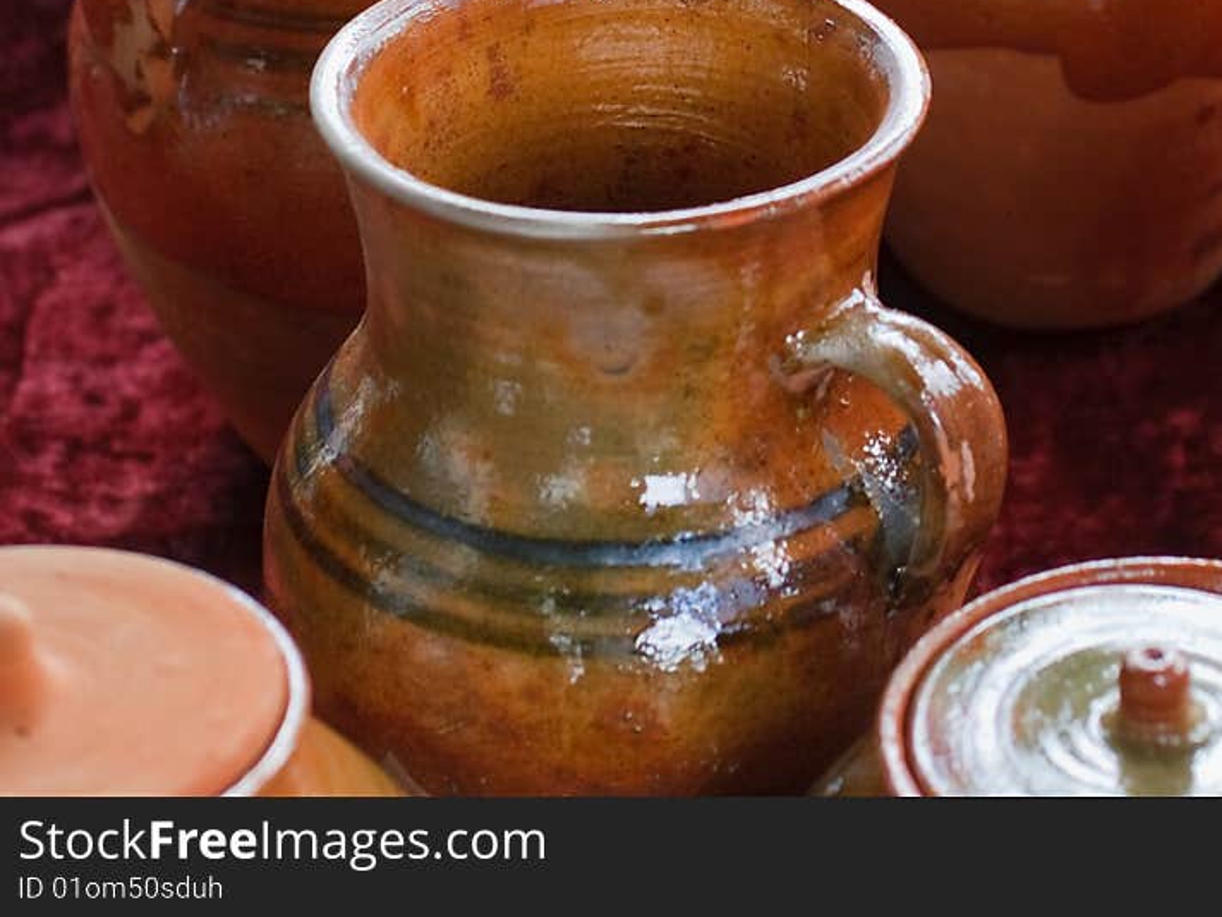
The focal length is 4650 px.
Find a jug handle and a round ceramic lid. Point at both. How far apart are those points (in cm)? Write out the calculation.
Jug handle: pixel (936, 421), depth ≈ 93.0 cm
Round ceramic lid: pixel (1152, 701), depth ≈ 83.6 cm
Offset in the image plane ≈ 5.3 cm
Depth offset = 93.0 − 83.6 = 9.4 cm
Straight-line distance = √(offset in the image plane² + depth offset²) = √(5.3² + 9.4²) = 10.8 cm
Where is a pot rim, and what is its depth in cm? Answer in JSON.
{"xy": [606, 225], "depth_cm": 90.1}
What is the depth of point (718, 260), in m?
0.911
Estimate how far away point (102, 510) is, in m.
1.219
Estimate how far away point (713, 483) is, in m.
0.929
